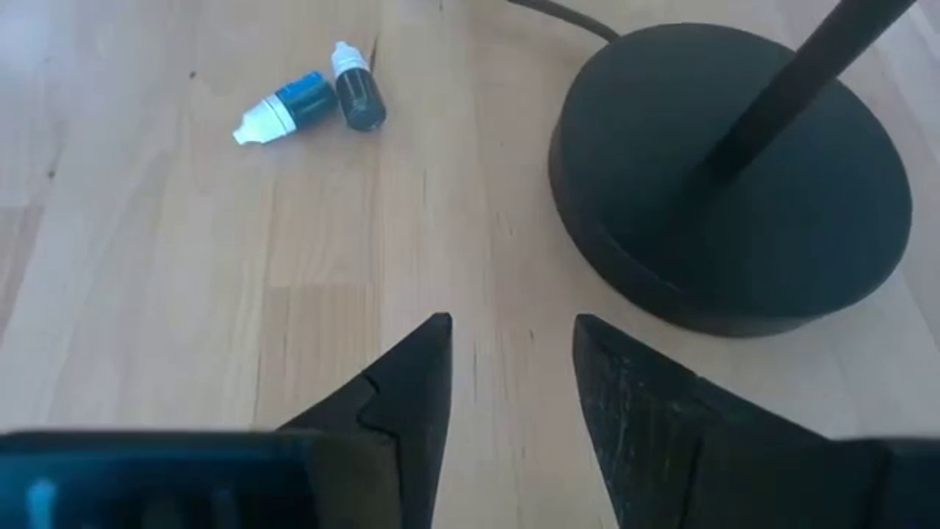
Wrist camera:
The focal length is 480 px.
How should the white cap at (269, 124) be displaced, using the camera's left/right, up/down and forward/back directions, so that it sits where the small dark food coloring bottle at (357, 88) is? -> right: 1.5 in, up: 0.7 in, forward: 0.2 in
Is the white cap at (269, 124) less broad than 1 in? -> yes
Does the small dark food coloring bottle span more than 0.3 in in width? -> yes
